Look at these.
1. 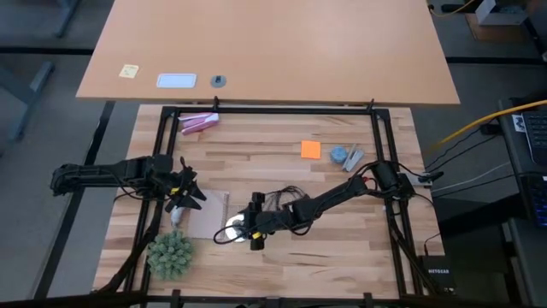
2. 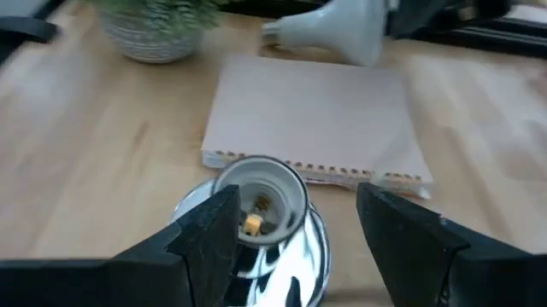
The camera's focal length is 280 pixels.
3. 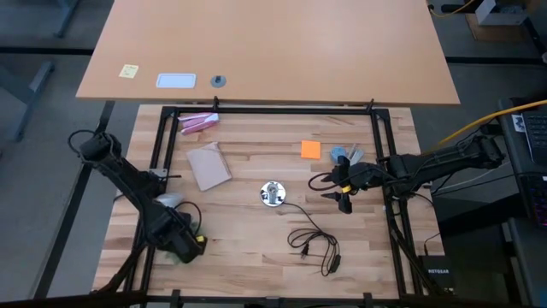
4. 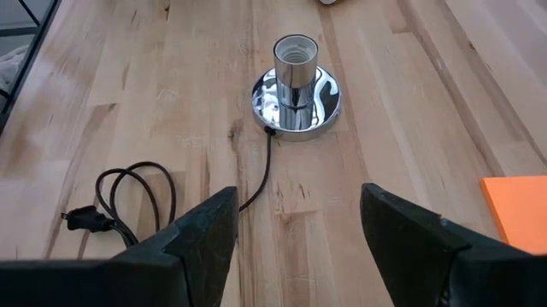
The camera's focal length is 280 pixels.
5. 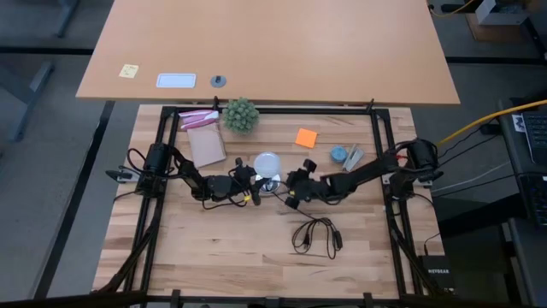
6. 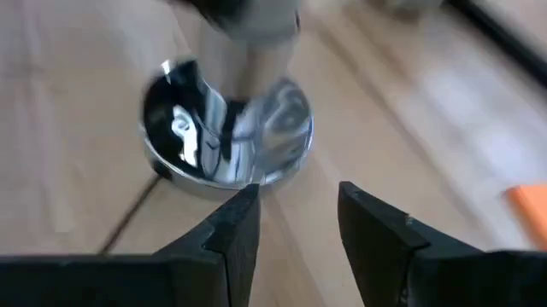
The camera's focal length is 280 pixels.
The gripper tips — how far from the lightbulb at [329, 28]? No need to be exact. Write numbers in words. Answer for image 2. Twenty-two centimetres.
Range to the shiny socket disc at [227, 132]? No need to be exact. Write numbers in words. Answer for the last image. Fourteen centimetres.
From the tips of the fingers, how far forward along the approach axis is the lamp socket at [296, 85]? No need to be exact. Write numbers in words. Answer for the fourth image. Eighteen centimetres.
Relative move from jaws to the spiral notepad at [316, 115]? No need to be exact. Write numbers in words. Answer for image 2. Right three centimetres, up zero centimetres, forward fifteen centimetres.
